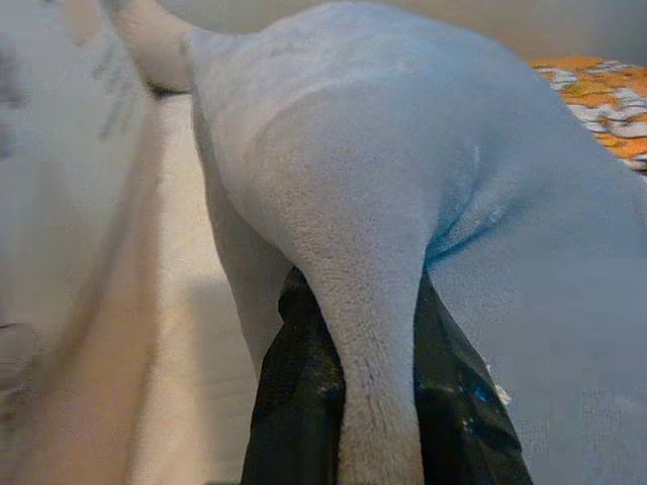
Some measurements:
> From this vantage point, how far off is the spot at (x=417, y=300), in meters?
0.066 m.
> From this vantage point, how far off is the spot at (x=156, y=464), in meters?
0.261 m.
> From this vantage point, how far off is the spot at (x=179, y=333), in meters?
0.355 m.
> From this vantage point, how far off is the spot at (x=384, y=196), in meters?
0.073 m.
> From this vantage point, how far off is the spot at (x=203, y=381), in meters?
0.334 m.
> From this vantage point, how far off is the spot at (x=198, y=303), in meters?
0.395 m.
